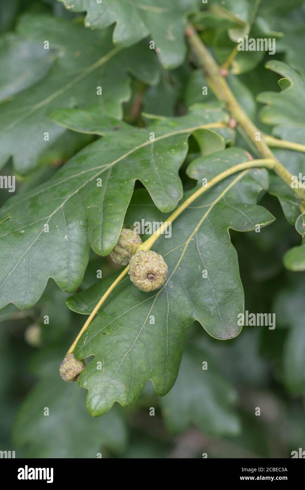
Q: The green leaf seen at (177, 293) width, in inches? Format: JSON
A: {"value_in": 2.1}
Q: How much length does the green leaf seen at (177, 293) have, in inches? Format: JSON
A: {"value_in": 4.1}
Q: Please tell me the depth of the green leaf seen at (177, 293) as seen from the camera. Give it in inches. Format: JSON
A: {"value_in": 9.9}
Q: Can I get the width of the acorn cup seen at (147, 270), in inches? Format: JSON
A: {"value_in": 0.5}
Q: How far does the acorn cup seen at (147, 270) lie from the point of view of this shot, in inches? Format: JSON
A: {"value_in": 9.1}
